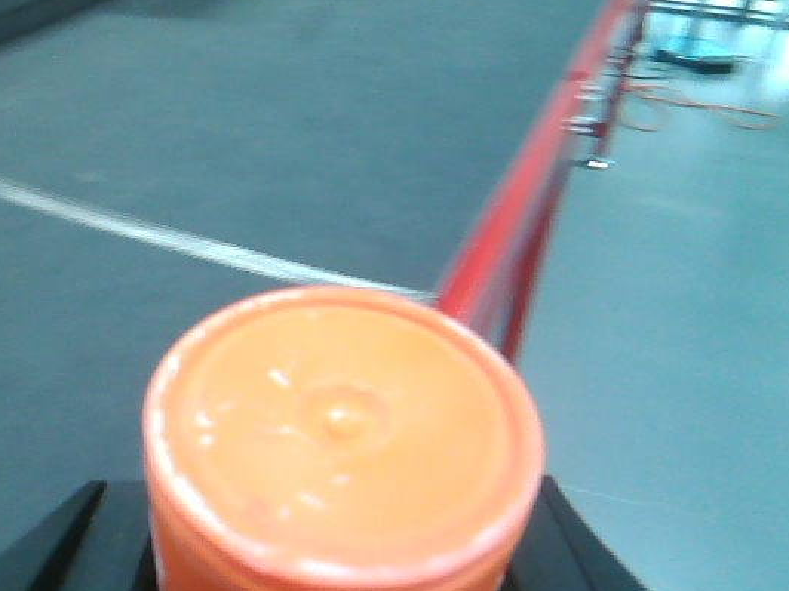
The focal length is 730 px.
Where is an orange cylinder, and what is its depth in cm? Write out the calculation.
Position in the image: (344, 439)
Opposite edges: (149, 495), (536, 495)
Span in pixels = 536 - 149 = 387 px
Real span ≈ 4.5 cm
Distance = focal length × real span / span in pixels = 730 × 4.5 / 387 = 8.5 cm
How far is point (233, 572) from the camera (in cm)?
7.9
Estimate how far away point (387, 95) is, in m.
1.003
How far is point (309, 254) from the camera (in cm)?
75.6
